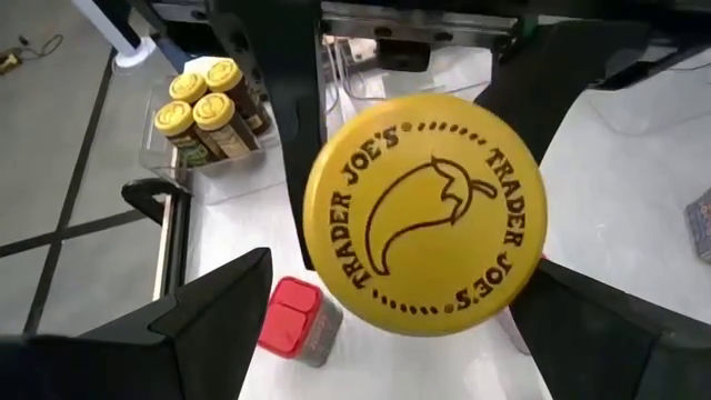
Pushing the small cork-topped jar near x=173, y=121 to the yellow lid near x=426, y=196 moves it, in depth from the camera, closer
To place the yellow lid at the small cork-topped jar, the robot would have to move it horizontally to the left in the image.
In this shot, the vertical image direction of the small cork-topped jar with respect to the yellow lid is up.
